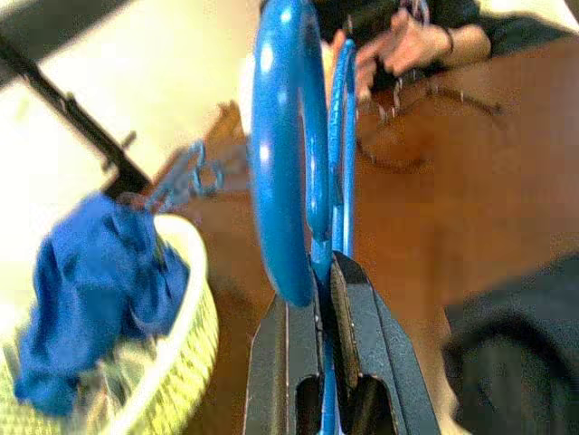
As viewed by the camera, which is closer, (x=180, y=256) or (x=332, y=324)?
(x=332, y=324)

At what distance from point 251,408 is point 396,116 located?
1.610 ft

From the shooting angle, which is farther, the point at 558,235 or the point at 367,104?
the point at 367,104

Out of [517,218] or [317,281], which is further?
[517,218]

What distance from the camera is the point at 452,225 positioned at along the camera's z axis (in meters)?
0.319

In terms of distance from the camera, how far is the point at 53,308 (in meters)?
0.397

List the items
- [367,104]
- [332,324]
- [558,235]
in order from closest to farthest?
[332,324] < [558,235] < [367,104]

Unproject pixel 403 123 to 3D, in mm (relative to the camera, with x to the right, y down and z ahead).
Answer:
(149, -116, 475)

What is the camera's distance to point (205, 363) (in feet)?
1.060

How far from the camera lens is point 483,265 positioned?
0.276m

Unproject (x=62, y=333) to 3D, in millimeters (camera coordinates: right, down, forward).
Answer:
(-241, 127, 388)

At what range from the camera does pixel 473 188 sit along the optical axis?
0.338 metres

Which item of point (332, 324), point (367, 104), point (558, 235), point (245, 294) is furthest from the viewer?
point (367, 104)

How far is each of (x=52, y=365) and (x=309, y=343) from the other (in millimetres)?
420

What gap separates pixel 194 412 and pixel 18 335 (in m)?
0.238

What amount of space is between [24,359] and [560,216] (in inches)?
20.19

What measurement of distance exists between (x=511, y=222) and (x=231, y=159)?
1.684 ft

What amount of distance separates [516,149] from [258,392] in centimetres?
37.0

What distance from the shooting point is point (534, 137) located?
346 mm

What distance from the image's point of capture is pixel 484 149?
36.8 cm

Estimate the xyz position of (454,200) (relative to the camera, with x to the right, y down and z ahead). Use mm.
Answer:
(152, -11, 337)

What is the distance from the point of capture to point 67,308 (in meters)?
0.394

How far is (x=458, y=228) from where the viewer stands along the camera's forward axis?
313 millimetres
